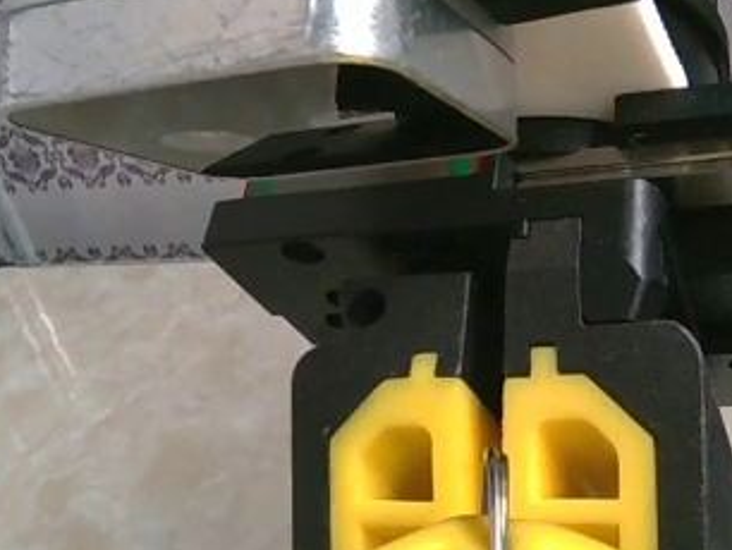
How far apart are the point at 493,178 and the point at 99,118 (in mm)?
61

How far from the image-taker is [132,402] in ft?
2.264

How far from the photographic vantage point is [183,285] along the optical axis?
80.3 cm

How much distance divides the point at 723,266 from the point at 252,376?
1.874ft

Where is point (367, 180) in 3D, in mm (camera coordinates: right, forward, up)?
(0, 144, 14)

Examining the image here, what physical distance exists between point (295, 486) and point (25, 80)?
0.068 meters

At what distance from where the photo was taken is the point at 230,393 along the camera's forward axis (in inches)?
26.60

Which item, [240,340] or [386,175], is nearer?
[386,175]

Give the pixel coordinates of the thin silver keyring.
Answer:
(496, 510)

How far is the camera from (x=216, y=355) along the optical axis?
2.352 feet

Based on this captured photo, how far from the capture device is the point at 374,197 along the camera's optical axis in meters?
0.139

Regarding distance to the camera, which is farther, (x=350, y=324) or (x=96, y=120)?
(x=350, y=324)

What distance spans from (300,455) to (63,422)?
0.597 m

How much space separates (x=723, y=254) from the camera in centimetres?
13.4

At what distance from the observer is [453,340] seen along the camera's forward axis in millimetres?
127

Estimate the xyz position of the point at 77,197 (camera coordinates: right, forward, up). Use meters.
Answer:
(-0.266, 0.917, 0.074)

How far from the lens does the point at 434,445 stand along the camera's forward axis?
4.86 inches

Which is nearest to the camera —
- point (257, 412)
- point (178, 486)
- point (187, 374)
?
point (178, 486)
